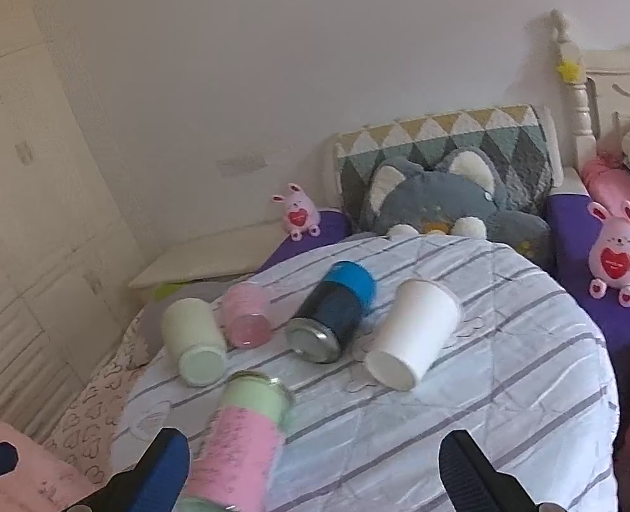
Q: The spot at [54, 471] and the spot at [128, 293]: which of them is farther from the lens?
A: The spot at [128, 293]
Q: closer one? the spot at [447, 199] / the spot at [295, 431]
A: The spot at [295, 431]
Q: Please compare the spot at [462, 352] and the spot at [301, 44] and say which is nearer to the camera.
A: The spot at [462, 352]
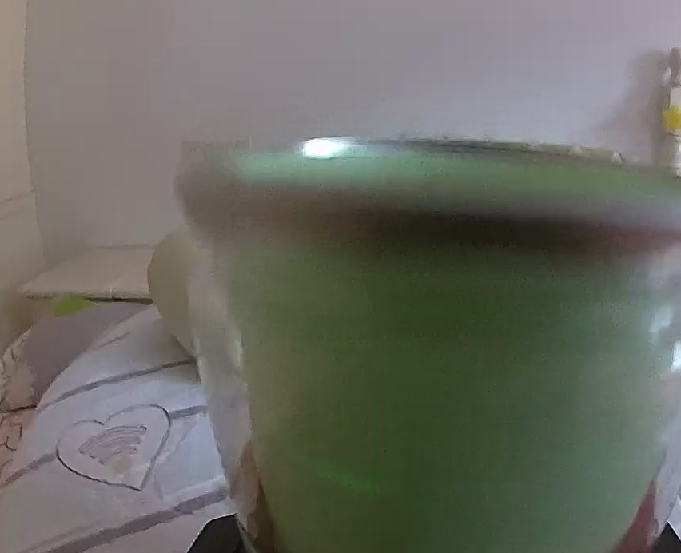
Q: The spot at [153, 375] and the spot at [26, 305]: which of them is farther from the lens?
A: The spot at [26, 305]
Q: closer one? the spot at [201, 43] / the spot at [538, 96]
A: The spot at [538, 96]
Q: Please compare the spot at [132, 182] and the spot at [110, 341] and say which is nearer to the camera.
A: The spot at [110, 341]
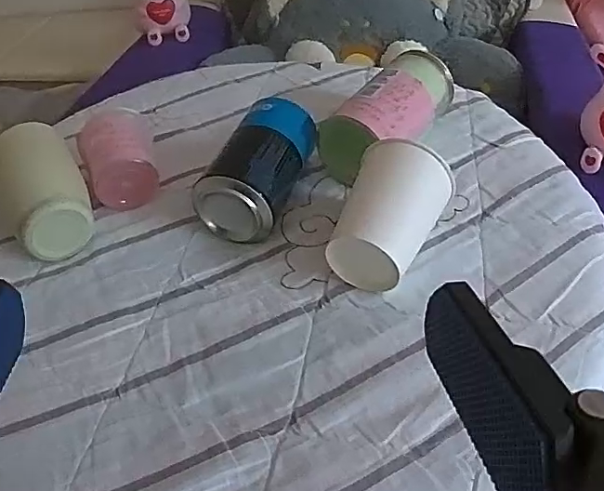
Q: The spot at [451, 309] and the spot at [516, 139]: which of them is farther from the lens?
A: The spot at [516, 139]
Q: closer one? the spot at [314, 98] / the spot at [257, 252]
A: The spot at [257, 252]
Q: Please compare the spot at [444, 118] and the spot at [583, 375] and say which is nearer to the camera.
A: The spot at [583, 375]
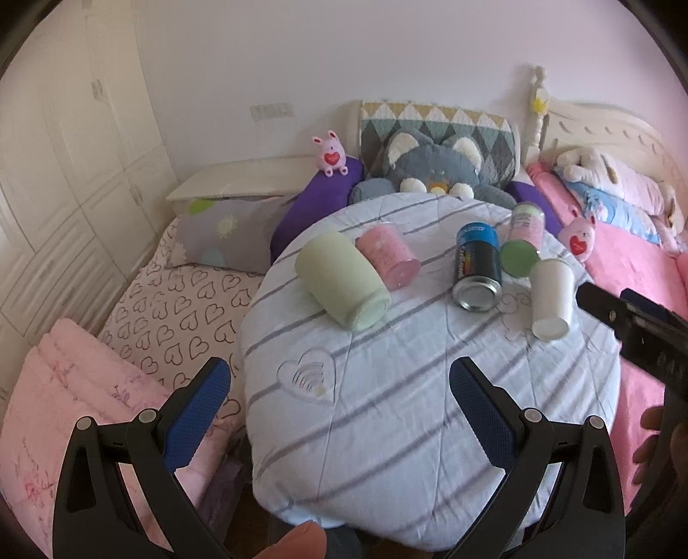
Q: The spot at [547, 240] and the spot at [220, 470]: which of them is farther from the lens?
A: The spot at [220, 470]
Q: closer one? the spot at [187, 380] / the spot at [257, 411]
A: The spot at [257, 411]
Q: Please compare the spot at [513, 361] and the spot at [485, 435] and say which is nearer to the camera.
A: The spot at [485, 435]
